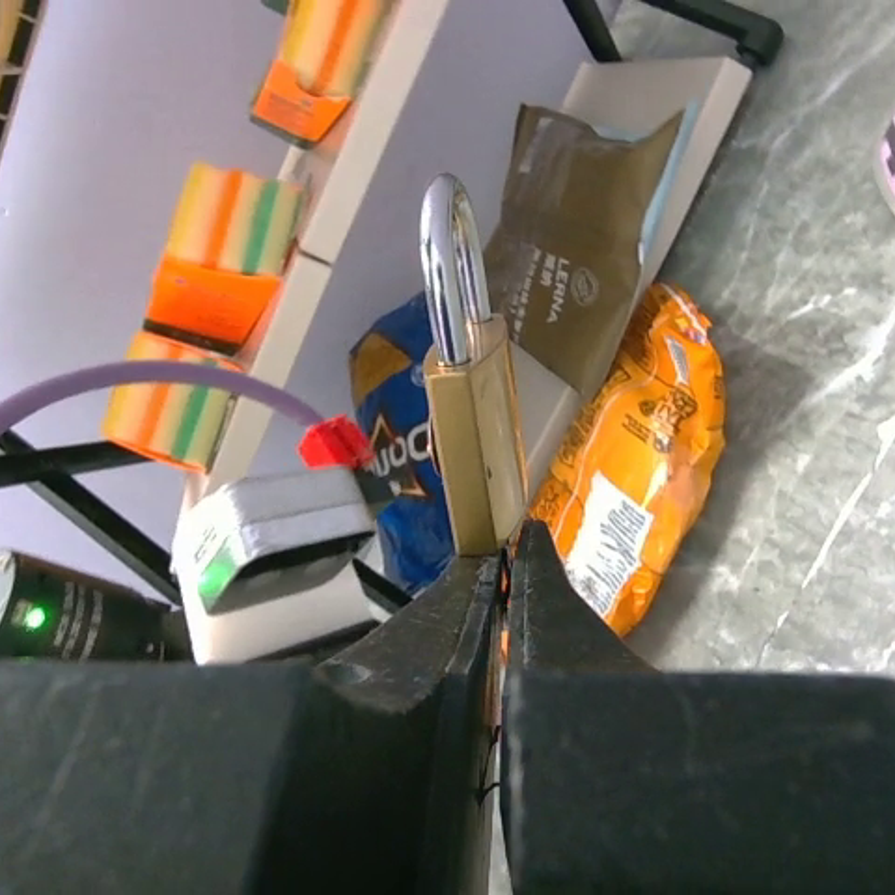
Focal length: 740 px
### which way does the orange bag at pixel (619,502) need to move to get to the brass padlock? left or right?
left

### Depth relative to the camera, the orange bag at pixel (619,502) vs the brass padlock: closer or farther?
farther

